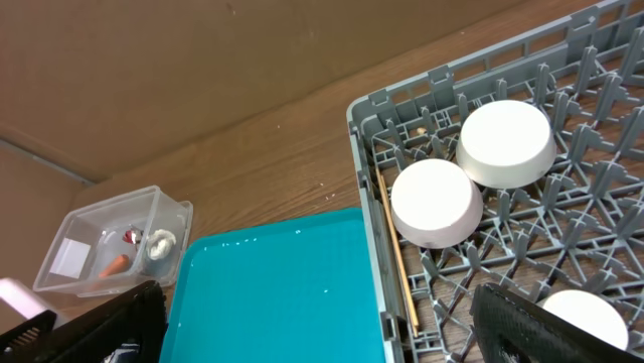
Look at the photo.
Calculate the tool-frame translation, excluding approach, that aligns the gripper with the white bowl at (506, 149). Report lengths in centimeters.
22.3 cm to the right; 5.7 cm down.
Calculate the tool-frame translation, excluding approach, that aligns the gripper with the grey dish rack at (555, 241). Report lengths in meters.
0.282 m to the right; 0.156 m down.
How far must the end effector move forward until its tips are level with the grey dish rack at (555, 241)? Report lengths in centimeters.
25.2 cm.
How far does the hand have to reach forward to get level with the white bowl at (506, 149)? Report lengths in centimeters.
30.0 cm.
